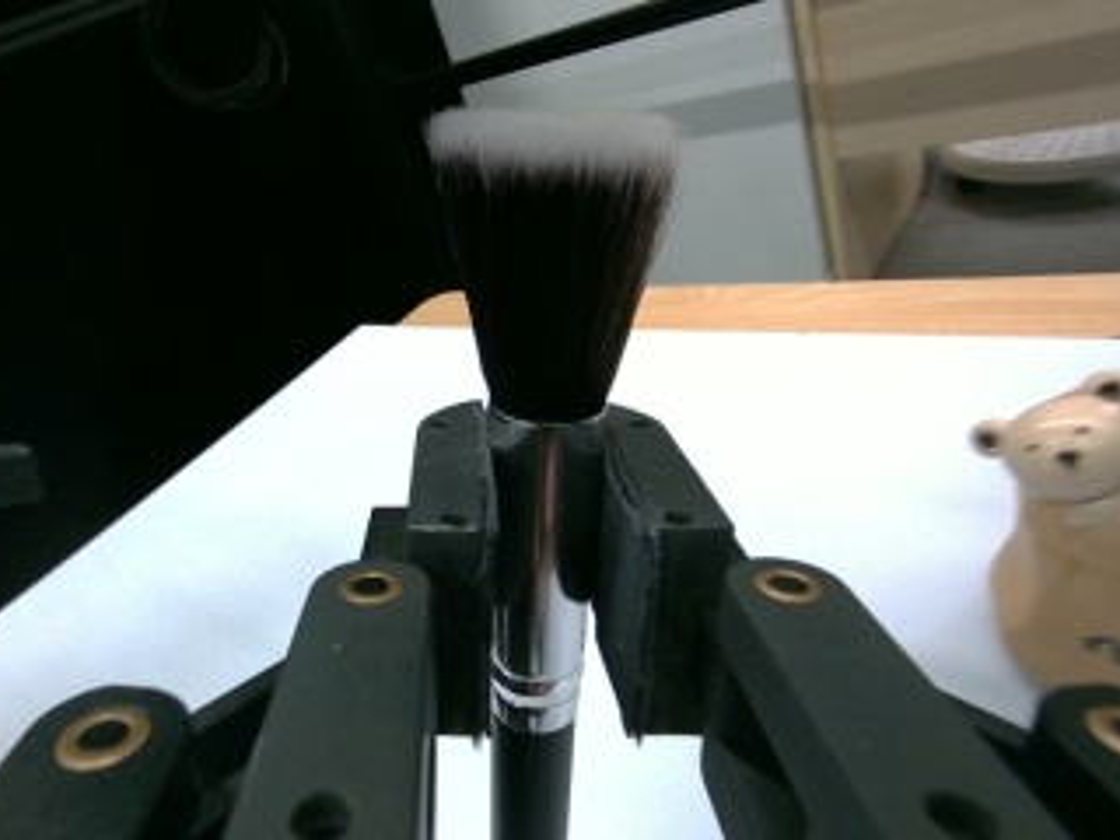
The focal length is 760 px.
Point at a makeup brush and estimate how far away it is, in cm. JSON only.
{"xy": [551, 176], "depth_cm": 6.7}
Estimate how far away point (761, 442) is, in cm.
37.3
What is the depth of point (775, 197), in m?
1.480
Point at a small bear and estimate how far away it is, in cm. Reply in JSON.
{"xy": [1072, 446], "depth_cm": 17.8}
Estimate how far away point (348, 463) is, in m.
0.509
